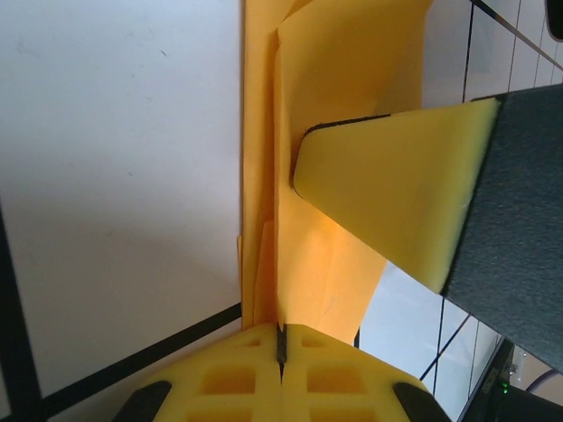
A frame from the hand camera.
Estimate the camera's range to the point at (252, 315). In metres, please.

0.089 metres.

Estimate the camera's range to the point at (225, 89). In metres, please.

0.073 metres.

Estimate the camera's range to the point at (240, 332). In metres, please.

0.088 metres.

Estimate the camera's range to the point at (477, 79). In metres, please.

0.197 metres.

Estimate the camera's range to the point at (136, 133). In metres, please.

0.061 metres.

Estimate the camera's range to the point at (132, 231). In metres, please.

0.063 metres.

